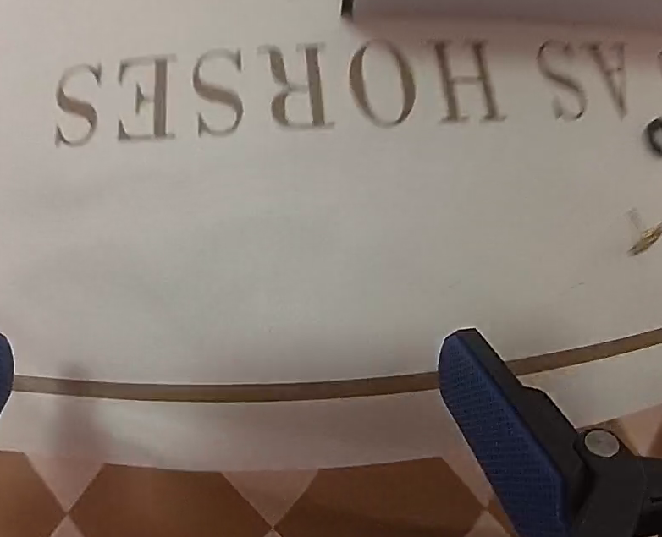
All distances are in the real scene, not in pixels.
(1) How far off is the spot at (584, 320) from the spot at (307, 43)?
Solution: About 12.2 cm, straight-line.
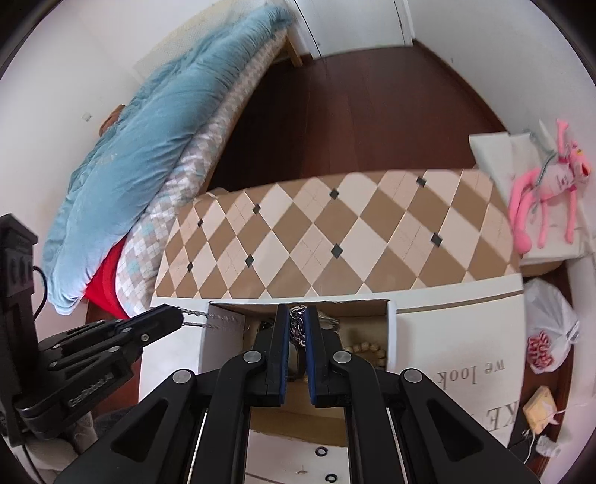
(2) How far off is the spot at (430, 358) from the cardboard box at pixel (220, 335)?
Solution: About 22.2 cm, straight-line.
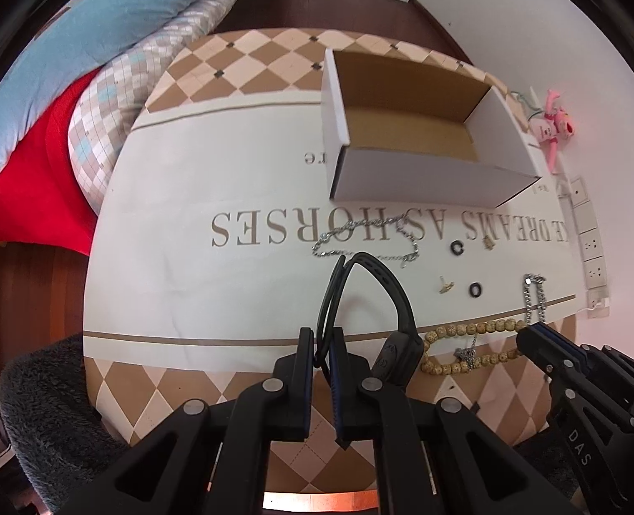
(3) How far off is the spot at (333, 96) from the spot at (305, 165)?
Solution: About 7.5 cm, straight-line.
